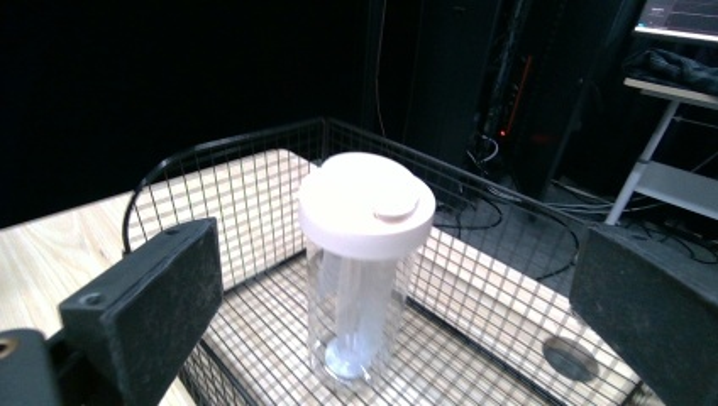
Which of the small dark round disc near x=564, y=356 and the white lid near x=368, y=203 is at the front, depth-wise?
The white lid.
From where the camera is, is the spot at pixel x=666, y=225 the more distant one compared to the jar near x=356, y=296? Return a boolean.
True
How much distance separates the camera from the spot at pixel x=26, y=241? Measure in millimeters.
421 millimeters.
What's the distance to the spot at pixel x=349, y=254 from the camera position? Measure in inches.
8.0 inches.
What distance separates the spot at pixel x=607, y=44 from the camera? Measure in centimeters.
127.4 centimeters.
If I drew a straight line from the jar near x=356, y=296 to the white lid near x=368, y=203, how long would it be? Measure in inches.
2.5 inches.
